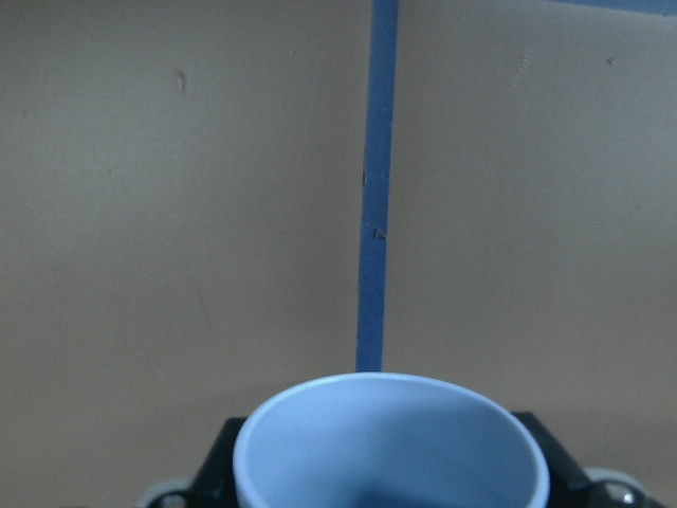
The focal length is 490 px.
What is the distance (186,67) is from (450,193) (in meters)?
0.108

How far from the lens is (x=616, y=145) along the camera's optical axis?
19.6 centimetres

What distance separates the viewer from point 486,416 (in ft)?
0.523

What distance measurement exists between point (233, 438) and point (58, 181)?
11.1 cm

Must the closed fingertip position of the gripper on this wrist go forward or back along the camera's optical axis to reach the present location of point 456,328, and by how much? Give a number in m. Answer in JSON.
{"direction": "forward", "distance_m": 0.029}

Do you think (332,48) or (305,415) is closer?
(305,415)

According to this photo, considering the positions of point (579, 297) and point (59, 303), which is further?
point (579, 297)

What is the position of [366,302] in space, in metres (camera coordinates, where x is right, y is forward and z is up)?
(0.010, 0.186, -0.018)

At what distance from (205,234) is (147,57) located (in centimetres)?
6.7

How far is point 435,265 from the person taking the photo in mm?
188

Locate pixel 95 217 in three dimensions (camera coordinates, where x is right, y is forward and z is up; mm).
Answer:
(-87, 176, 14)

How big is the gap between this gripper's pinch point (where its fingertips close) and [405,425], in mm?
12

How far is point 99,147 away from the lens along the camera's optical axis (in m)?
0.176

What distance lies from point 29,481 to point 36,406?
0.026 meters

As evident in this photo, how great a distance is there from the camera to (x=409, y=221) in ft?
0.615

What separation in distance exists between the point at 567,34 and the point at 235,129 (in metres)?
0.136

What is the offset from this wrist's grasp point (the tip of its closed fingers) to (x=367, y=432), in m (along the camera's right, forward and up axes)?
(-0.003, 0.007, -0.002)

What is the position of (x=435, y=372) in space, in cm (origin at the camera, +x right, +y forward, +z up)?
(3.7, 18.8, -4.5)

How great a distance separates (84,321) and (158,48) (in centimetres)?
10.2

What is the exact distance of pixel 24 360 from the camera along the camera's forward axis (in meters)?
0.173

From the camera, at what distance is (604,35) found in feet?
0.643

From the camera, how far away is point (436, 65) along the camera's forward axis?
0.619 feet

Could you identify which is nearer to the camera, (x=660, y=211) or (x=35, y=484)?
(x=35, y=484)

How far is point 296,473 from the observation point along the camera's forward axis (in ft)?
0.503

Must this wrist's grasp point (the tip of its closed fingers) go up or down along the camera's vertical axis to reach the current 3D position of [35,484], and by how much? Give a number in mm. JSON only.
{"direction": "down", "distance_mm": 23}
